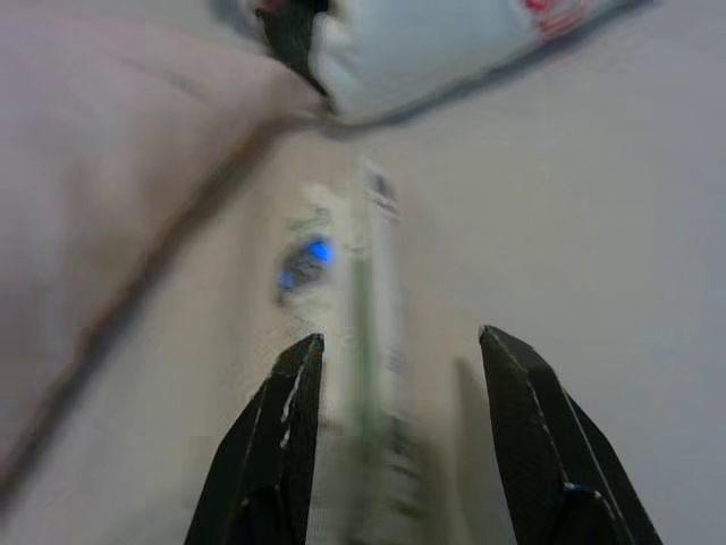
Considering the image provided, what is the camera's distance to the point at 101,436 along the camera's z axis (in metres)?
0.162

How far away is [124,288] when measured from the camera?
0.545 feet

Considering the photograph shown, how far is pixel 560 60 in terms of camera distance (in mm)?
231

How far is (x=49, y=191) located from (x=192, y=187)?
0.048m

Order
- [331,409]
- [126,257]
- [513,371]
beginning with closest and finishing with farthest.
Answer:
1. [513,371]
2. [331,409]
3. [126,257]

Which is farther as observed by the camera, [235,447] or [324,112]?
[324,112]

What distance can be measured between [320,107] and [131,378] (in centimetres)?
14.5

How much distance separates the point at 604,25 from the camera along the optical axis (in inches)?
9.34

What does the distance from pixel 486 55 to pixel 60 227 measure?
17.8cm

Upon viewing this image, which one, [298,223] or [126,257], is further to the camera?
[298,223]

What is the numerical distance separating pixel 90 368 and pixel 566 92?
238mm

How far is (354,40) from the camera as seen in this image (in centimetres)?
19.6

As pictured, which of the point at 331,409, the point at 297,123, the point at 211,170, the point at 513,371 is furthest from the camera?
the point at 297,123

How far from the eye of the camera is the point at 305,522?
8.8cm

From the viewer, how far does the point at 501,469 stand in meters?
0.092

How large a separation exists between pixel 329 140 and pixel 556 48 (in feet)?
0.411

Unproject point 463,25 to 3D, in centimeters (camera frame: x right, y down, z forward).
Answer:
(4.0, -10.2, 19.2)

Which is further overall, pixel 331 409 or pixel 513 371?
pixel 331 409

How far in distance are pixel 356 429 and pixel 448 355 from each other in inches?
1.46

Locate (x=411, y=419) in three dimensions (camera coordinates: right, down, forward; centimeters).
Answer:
(1.3, 4.3, 13.3)

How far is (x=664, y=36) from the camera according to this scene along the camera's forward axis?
0.737 feet

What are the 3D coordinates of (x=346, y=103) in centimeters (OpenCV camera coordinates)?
(-0.9, -7.7, 21.4)

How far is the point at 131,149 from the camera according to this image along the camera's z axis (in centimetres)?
15.7
